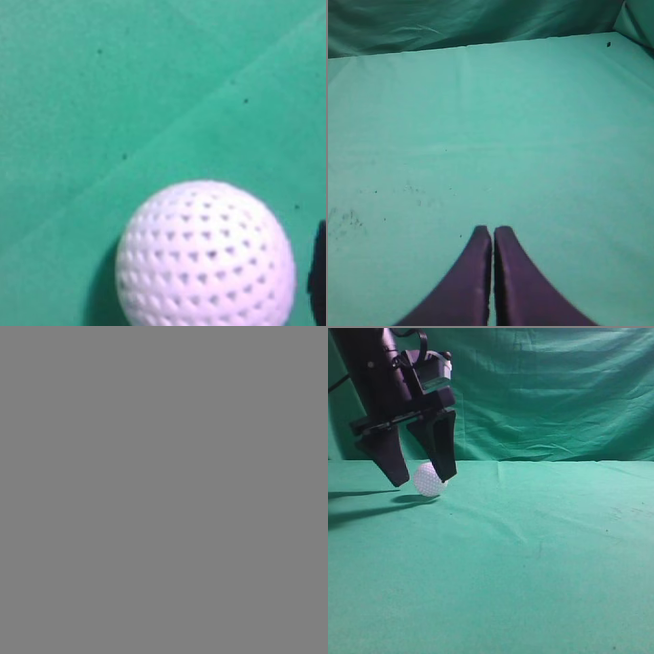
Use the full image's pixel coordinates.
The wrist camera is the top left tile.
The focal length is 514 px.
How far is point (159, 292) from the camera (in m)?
0.10
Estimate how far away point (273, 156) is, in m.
0.14
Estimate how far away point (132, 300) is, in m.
0.10
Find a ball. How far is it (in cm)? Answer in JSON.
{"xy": [206, 275], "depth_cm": 9.8}
